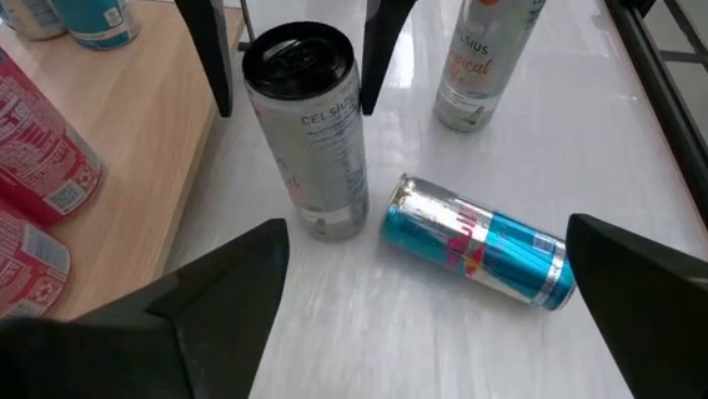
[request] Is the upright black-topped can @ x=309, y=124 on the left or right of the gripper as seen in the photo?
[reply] left
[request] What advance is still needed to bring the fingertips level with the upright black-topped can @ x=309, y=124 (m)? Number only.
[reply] 0.094
